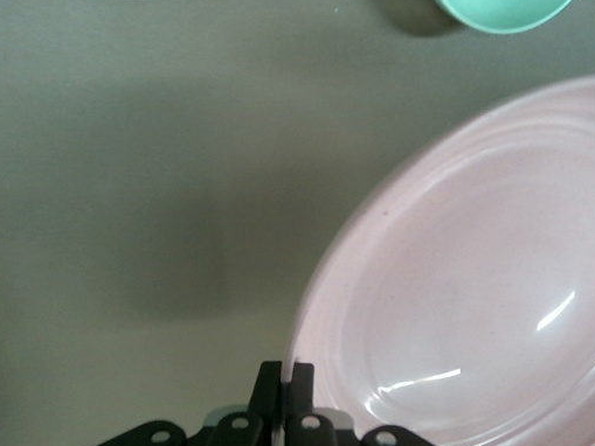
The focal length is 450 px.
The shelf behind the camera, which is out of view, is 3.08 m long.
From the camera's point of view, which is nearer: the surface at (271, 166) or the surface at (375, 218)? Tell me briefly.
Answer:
the surface at (375, 218)
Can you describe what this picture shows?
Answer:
A black gripper is at the rim of a shiny pale pink dish on a plain grey-green surface, with part of a mint green dish at the top edge.
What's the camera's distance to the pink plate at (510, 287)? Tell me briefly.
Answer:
Approximately 16.9 cm.
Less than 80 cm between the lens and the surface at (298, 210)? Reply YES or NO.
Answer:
YES
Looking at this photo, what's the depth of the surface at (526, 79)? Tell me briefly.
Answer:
Approximately 38.5 cm.
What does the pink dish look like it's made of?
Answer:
It looks like glazed ceramic.
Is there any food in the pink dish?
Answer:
No, the part of it in view is empty.
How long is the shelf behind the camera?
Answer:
The shelf is 3.08 m long.
